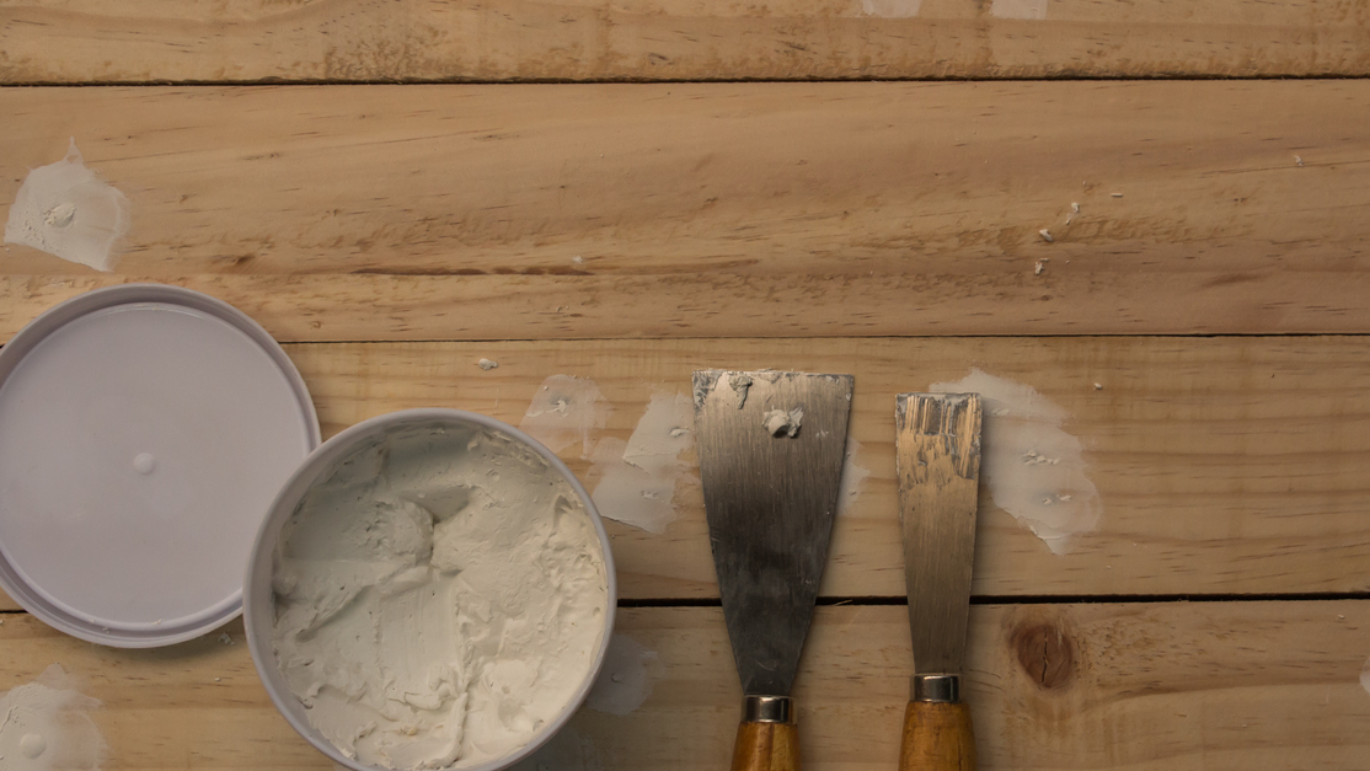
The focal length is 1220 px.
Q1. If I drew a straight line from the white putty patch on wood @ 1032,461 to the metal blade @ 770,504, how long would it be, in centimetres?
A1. About 8.7 centimeters.

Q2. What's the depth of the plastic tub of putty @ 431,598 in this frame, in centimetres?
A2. About 37.7 centimeters.

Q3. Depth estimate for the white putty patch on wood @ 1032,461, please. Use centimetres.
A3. About 40.1 centimeters.

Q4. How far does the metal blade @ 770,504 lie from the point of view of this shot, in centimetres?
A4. About 39.2 centimeters.

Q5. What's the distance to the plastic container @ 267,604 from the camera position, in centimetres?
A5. About 35.5 centimeters.

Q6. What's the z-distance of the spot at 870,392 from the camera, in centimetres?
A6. About 40.1 centimeters.

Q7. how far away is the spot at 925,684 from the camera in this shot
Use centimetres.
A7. About 38.3 centimeters.

